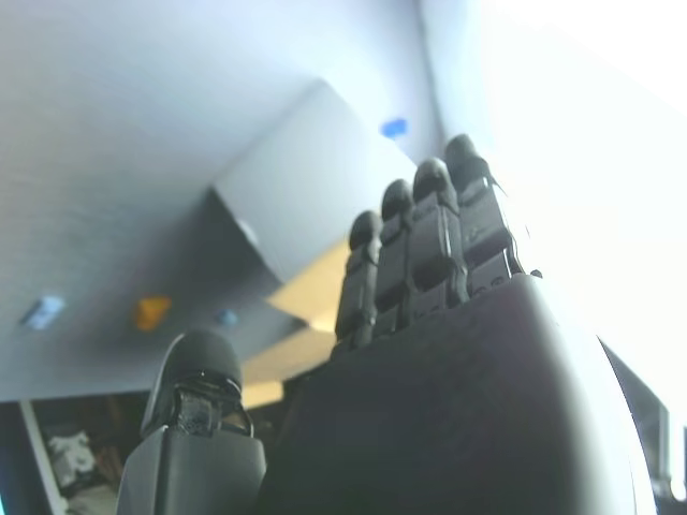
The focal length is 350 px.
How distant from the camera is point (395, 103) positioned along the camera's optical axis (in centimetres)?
40.2

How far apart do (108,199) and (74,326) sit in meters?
0.17

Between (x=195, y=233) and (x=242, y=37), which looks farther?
(x=195, y=233)

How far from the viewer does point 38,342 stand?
34.4 centimetres

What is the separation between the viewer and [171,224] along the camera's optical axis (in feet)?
1.10

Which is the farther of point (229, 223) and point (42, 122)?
point (229, 223)

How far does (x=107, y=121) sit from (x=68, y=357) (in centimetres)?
29.2

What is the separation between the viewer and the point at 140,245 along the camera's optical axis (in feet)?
1.09

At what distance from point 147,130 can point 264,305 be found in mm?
354

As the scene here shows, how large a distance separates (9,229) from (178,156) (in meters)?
0.13

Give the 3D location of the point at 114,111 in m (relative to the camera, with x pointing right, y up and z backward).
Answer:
(-0.170, 0.110, -0.235)

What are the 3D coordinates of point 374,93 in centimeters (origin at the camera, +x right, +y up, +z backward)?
(0.7, 18.9, -37.1)

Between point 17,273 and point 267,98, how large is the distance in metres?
0.25

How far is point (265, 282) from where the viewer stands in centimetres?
52.2

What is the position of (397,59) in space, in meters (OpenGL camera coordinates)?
(0.031, 0.218, -0.358)

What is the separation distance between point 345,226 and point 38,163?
0.21 metres

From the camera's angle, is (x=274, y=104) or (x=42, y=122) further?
(x=274, y=104)

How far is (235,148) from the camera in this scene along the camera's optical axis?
31.6cm

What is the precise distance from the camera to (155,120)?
0.841ft

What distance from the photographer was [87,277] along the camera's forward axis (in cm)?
32.3

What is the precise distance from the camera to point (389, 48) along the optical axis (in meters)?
0.34
